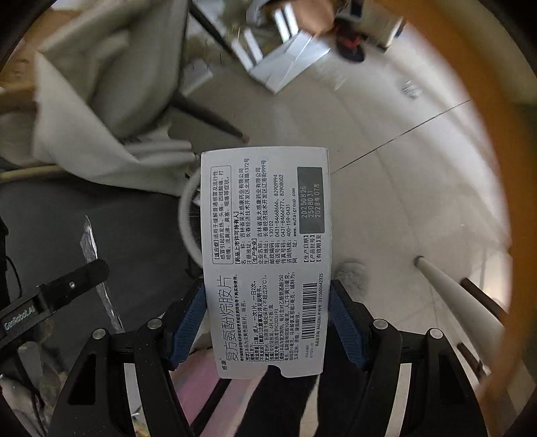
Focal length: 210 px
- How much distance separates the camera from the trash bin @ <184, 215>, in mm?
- about 427 millimetres
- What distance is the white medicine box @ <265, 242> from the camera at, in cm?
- about 10.6 centimetres
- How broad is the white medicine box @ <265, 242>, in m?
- about 0.069 metres
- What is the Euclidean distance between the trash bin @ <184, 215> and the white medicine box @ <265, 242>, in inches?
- about 14.5 inches
